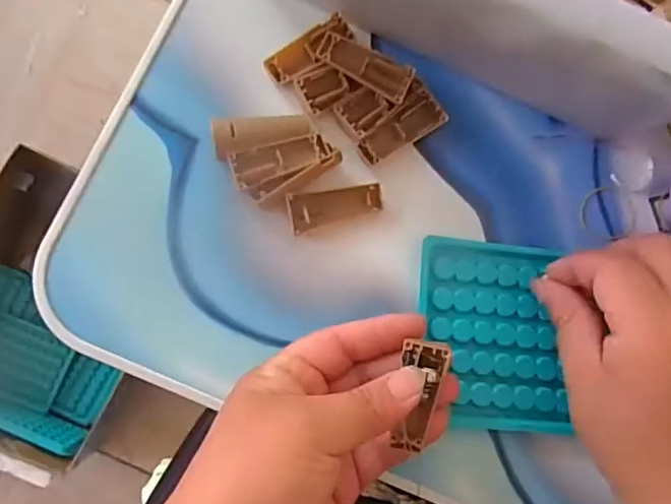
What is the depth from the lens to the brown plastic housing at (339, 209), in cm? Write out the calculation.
Edge pixels: (289, 215), (380, 189)
Physical size across the line of sight ~ 4.9 cm
Apparent size = sqrt((380 - 289)**2 + (215 - 189)**2) = 95 px
Focal length ~ 590 px
Depth = focal length * physical size / apparent size = 590 * 4.9 / 95 = 30.4 cm
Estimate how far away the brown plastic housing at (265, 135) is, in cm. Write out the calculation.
Edge pixels: (213, 141), (310, 120)
Physical size across the line of sight ~ 5.1 cm
Apparent size = sqrt((310 - 213)**2 + (141 - 120)**2) = 99 px
Depth = focal length * physical size / apparent size = 590 * 5.1 / 99 = 30.4 cm
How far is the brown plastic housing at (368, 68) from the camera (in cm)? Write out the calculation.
Edge pixels: (322, 47), (408, 89)
Physical size across the line of sight ~ 5.0 cm
Apparent size = sqrt((408 - 322)**2 + (89 - 47)**2) = 96 px
Depth = focal length * physical size / apparent size = 590 * 5.0 / 96 = 30.7 cm
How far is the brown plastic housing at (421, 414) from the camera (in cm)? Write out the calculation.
Edge pixels: (428, 341), (412, 451)
Physical size across the line of sight ~ 5.0 cm
Apparent size = sqrt((428 - 412)**2 + (451 - 341)**2) = 111 px
Depth = focal length * physical size / apparent size = 590 * 5.0 / 111 = 26.6 cm
